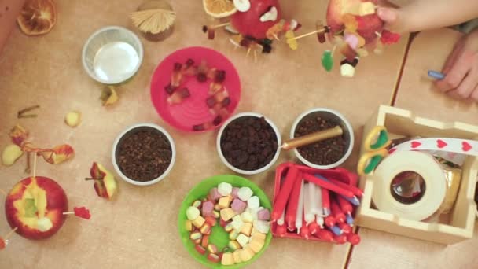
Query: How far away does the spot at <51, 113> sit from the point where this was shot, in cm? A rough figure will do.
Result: 95 cm
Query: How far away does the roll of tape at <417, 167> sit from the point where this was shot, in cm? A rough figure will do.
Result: 88 cm
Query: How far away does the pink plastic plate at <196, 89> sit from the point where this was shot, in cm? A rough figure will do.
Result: 97 cm
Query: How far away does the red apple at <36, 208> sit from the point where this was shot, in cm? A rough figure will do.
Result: 88 cm
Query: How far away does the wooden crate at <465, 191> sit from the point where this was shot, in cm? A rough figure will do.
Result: 89 cm
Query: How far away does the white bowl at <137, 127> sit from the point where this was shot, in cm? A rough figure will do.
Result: 93 cm
